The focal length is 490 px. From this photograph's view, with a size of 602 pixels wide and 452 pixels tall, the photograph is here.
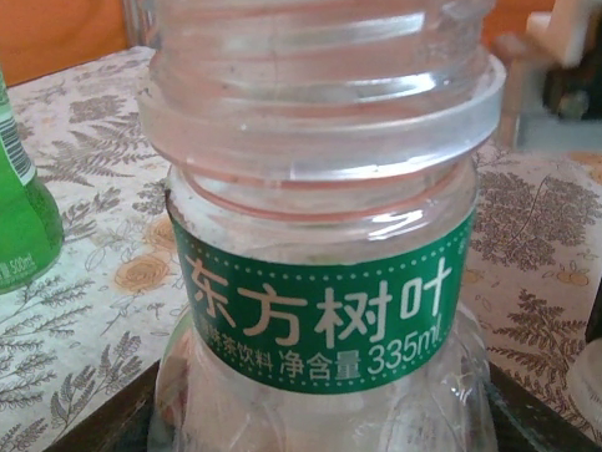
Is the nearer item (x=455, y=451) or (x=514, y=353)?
(x=455, y=451)

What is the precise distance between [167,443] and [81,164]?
0.32 metres

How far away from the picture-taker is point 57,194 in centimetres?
32.4

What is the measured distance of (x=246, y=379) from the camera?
0.07 meters

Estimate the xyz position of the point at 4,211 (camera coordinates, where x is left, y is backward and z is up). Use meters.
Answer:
(0.136, -0.224, 0.007)

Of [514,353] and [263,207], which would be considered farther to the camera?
[514,353]

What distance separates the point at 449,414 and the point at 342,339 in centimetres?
2.8

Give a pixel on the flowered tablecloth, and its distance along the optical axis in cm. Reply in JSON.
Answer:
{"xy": [76, 329], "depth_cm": 22.3}

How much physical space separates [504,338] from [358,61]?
0.20 meters

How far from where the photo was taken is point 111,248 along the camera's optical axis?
276 mm

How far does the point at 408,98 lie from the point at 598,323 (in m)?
0.16

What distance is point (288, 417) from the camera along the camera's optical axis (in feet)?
0.23

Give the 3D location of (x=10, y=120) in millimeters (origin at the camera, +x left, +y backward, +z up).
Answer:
(132, -222, 48)

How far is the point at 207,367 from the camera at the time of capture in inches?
3.01

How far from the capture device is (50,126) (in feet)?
1.39

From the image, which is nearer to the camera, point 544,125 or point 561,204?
point 544,125

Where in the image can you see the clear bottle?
(318, 291)

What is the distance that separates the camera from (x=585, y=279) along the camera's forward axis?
0.26 m

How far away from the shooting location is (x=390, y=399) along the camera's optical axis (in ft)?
0.23
